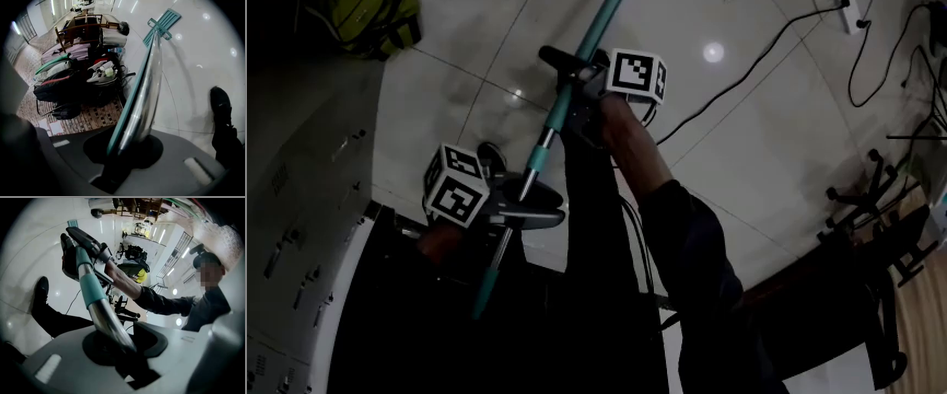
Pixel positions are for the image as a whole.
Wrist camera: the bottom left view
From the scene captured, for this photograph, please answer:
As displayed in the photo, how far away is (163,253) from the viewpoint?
2738 mm

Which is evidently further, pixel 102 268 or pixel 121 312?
pixel 121 312

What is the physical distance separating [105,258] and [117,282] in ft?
0.266

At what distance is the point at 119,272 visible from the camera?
0.606 ft

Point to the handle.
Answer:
[91, 293]

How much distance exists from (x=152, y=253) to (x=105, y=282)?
12.617ft

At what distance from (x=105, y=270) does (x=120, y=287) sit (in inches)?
2.98

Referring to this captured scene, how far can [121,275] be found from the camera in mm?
187

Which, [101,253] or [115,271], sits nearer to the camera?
[101,253]

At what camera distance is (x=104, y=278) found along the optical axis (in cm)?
14.0

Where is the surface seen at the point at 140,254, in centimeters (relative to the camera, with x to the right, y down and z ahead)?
(62.1, -148.4, 180.0)

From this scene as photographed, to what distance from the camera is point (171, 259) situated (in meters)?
3.048

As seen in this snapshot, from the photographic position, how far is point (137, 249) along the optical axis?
1770 mm

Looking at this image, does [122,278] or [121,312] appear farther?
[121,312]

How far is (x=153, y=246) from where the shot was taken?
2.242 metres

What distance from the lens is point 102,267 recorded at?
135 millimetres

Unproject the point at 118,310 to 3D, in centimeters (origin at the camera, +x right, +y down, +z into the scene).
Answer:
(-14.1, 44.2, 168.6)

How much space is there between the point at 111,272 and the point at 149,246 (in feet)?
11.731
